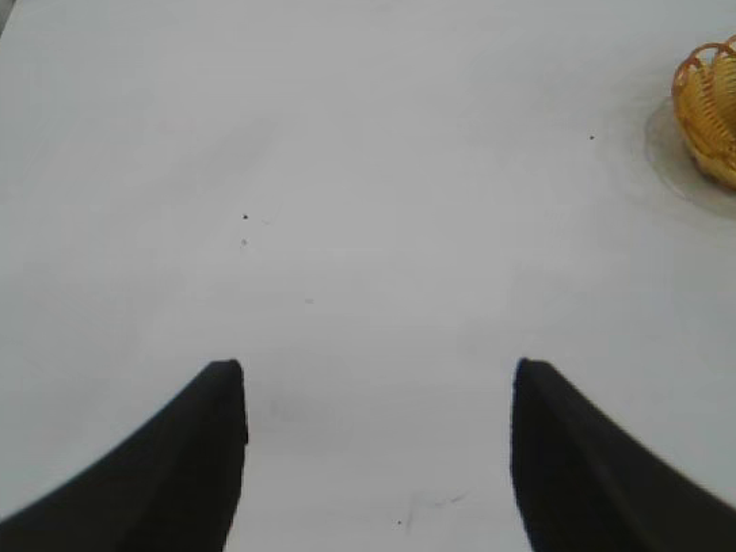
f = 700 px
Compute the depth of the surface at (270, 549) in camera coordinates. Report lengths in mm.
331 mm
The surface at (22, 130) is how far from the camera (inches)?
19.2 in
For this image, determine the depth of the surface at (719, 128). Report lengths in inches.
17.3 in
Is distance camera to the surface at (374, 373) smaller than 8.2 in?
No
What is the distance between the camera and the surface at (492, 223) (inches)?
16.8 in
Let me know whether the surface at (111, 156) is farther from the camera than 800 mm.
No
